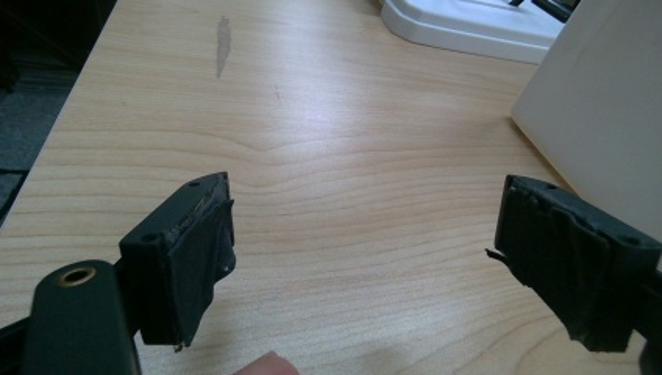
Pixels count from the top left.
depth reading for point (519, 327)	0.156 m
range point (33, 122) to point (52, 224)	1.290 m
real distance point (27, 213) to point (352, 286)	0.139 m
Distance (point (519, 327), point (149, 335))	0.156 m
